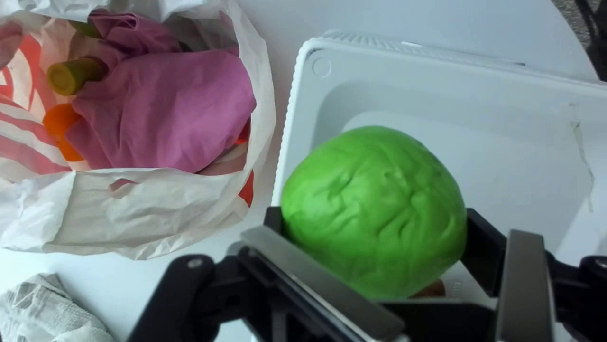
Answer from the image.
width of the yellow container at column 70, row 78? My estimate is 4 centimetres.
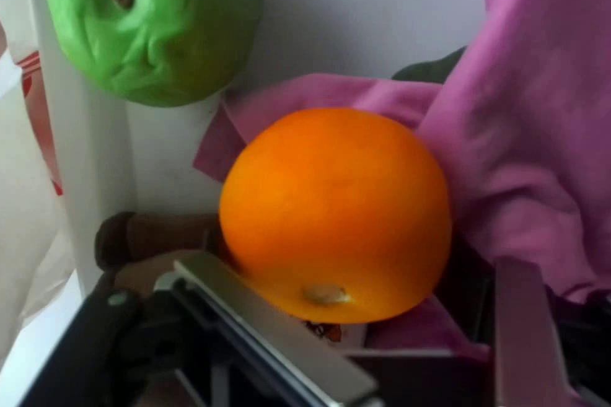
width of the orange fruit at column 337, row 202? My estimate is 7 centimetres.
